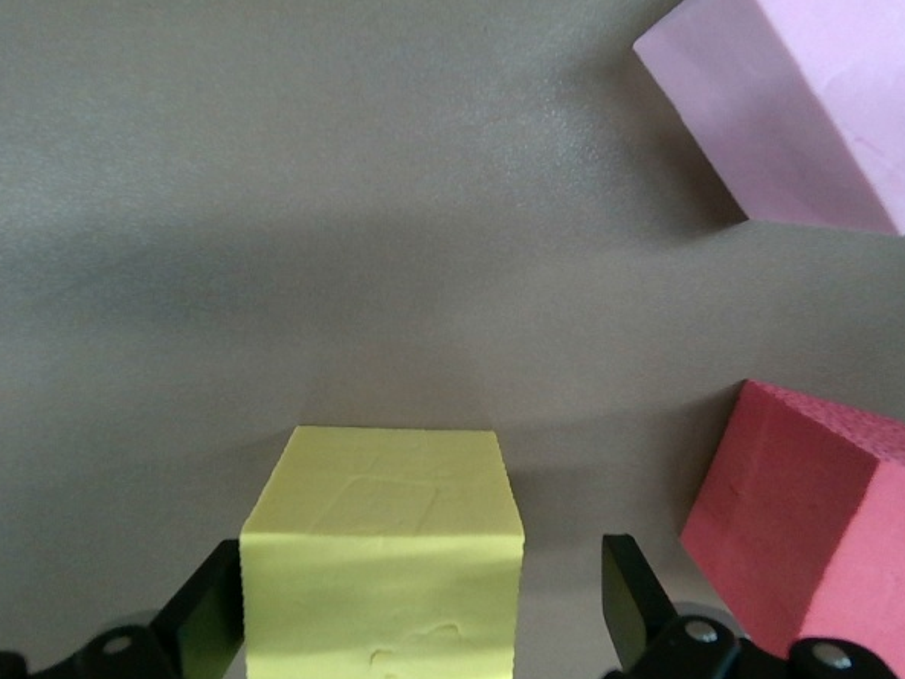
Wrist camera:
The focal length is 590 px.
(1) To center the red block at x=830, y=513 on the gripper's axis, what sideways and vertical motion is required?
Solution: right 10.0 centimeters, up 1.7 centimeters
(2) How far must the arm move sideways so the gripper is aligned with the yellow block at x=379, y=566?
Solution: left 0.9 centimeters
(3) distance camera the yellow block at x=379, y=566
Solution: 12.6 centimeters
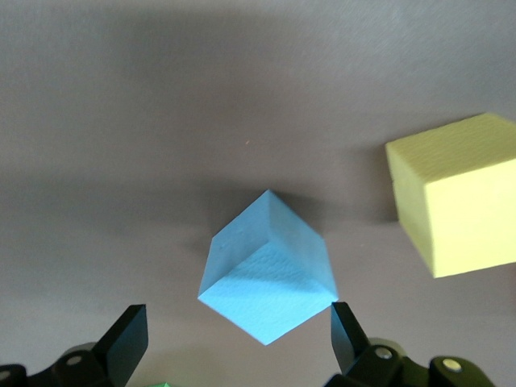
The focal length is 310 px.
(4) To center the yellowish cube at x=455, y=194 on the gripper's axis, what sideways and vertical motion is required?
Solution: right 10.2 centimeters, up 6.1 centimeters
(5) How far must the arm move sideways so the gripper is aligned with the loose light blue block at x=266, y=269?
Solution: right 1.4 centimeters
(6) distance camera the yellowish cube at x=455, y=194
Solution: 14.6 centimeters
